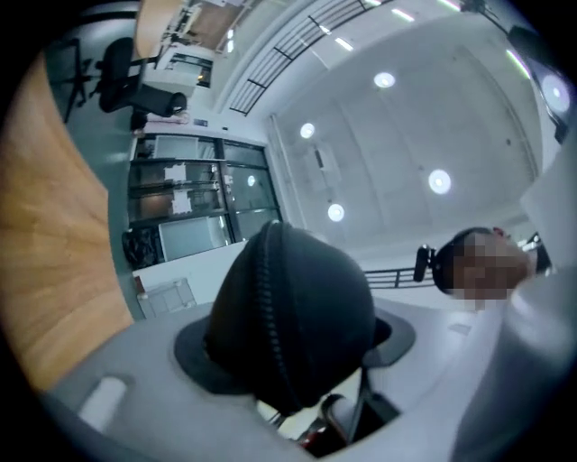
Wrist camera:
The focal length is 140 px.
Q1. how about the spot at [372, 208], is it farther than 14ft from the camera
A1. No.

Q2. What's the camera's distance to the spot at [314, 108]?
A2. Approximately 11.0ft.

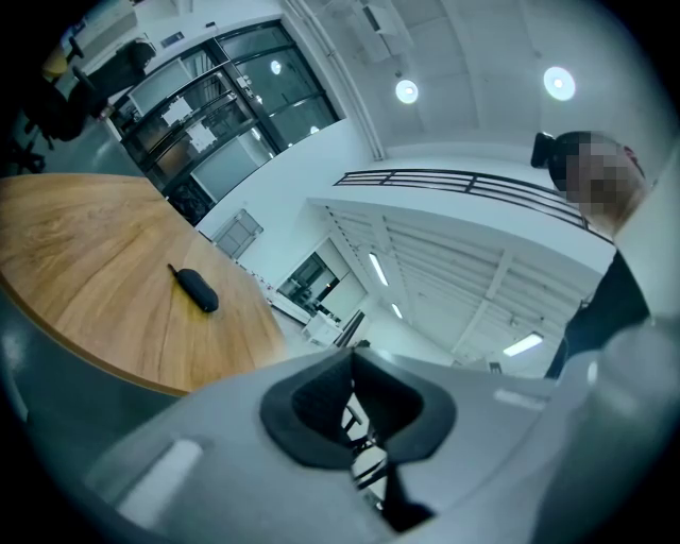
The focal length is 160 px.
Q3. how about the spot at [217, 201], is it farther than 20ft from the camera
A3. No.

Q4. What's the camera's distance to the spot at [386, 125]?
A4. Approximately 9.8ft.

